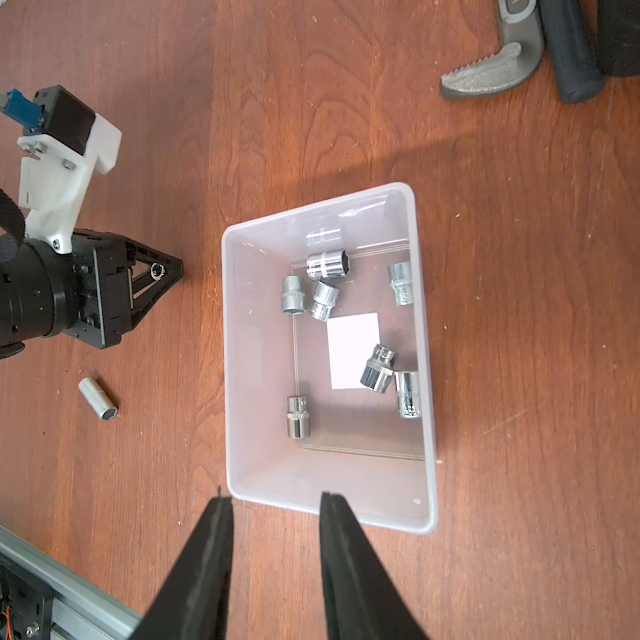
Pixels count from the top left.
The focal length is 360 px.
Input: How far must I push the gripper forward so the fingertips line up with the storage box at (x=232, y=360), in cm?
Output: It's 11.3 cm.
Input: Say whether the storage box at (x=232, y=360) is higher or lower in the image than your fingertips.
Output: The storage box at (x=232, y=360) is higher in the image.
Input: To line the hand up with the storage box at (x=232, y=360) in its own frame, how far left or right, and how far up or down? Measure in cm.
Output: The sideways and vertical offset from the gripper's axis to the storage box at (x=232, y=360) is 2.8 cm to the left and 2.8 cm down.
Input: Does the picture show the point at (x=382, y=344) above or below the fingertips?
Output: In the picture, the point at (x=382, y=344) is above the fingertips.
